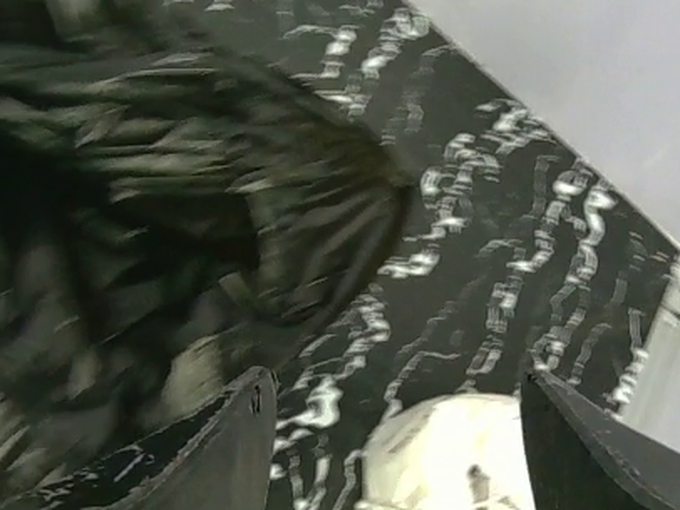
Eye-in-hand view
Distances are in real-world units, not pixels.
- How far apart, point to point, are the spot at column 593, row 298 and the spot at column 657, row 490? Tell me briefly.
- Estimated: 0.586 m.
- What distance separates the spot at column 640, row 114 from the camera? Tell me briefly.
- I'd estimate 0.573 m.
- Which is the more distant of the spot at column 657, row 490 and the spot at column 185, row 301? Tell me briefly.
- Farther: the spot at column 185, row 301
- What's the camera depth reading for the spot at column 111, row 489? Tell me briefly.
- About 0.082 m.
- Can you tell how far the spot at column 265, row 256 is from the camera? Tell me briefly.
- Approximately 0.205 m.
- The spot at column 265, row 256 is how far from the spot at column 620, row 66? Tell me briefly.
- ~0.458 m
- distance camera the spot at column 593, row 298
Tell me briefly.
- About 0.620 m.
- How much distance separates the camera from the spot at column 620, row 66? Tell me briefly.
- About 0.546 m.
